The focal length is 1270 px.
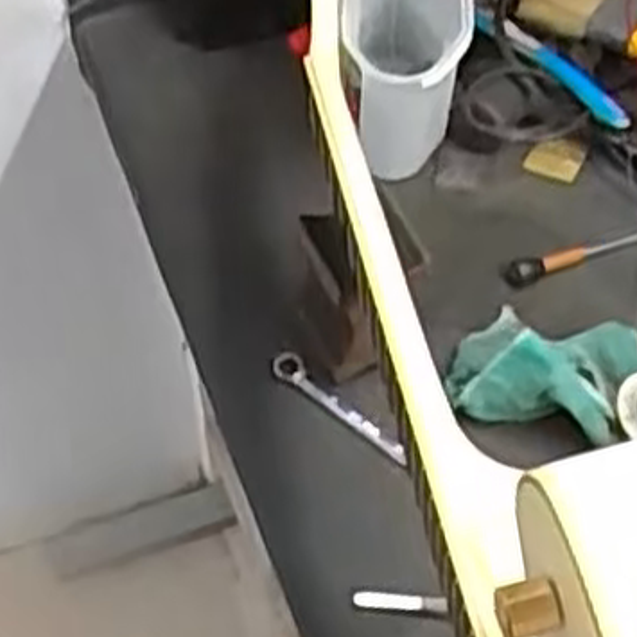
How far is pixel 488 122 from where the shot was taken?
2.801 feet

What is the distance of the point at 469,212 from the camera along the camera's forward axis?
0.858 m

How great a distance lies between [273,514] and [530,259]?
0.234 metres

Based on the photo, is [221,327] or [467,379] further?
[221,327]

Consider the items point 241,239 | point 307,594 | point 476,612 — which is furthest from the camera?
point 241,239

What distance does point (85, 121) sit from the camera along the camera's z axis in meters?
1.516

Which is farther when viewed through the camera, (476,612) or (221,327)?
(221,327)

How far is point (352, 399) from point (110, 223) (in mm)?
908

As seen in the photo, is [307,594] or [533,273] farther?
[533,273]

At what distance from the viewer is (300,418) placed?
0.776 metres

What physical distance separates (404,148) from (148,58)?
22.4 centimetres

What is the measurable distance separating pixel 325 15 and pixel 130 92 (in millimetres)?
240

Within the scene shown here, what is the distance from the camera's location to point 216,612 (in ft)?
4.464

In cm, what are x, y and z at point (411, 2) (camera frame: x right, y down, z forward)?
(6.5, -21.8, 90.5)

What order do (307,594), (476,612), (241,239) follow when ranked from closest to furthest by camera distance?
(476,612) < (307,594) < (241,239)

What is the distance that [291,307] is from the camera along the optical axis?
77.6 cm

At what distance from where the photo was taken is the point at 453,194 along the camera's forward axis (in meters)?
0.867

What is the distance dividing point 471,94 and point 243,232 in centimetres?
18.4

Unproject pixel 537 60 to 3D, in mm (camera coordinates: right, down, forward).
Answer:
(147, -173, 870)

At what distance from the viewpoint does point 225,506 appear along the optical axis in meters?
1.512

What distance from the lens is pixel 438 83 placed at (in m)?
0.789

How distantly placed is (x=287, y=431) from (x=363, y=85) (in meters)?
0.221

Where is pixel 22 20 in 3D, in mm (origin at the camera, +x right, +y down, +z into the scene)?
(-219, -219, 971)
